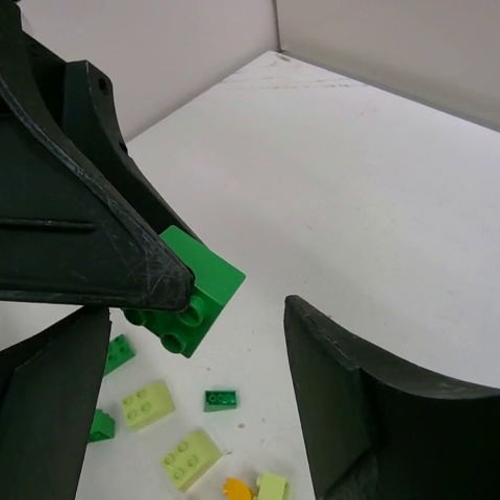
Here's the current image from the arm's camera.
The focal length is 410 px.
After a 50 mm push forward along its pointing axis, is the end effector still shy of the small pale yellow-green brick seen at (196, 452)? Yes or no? No.
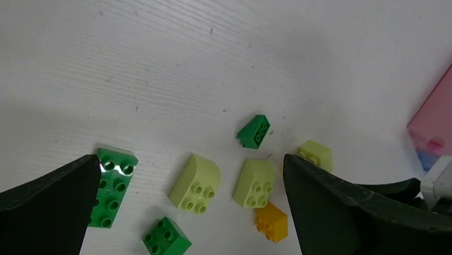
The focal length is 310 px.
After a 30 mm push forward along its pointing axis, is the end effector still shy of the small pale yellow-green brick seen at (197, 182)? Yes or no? Yes.
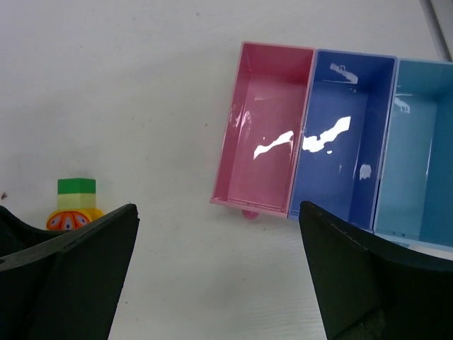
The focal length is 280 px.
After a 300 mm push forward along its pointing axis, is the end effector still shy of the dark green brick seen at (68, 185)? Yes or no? No.
